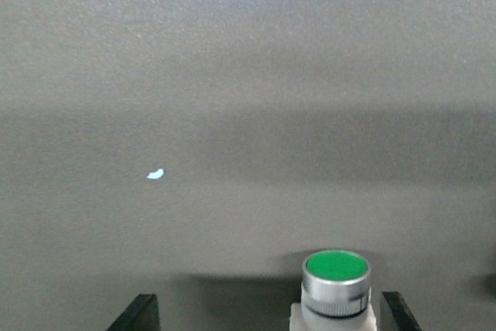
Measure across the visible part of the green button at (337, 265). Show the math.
Actual size ≈ 2.4 cm
Edges: (307, 265), (367, 265)
Size in pixels = 367 - 307 = 60 px
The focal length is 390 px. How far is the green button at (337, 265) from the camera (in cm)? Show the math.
Depth = focal length × actual size / size in pixels = 390 × 2.4 / 60 = 15.6 cm
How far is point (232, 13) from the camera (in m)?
0.137
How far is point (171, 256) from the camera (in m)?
0.167
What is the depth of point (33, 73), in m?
0.144
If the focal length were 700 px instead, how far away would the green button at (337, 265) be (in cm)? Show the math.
Depth = focal length × actual size / size in pixels = 700 × 2.4 / 60 = 28.0 cm
